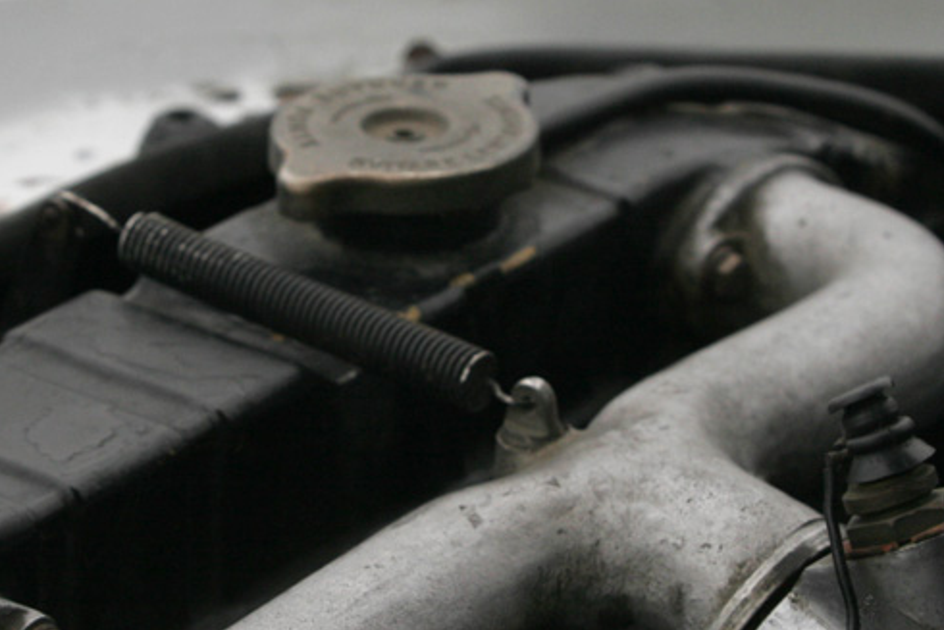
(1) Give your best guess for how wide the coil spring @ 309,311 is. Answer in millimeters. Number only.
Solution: 14
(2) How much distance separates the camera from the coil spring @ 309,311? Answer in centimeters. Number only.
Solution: 73.2
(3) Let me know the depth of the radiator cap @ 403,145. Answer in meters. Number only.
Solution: 0.774
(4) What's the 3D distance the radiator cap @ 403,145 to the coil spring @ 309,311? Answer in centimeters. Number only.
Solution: 6.3
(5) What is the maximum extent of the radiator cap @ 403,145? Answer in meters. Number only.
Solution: 0.068
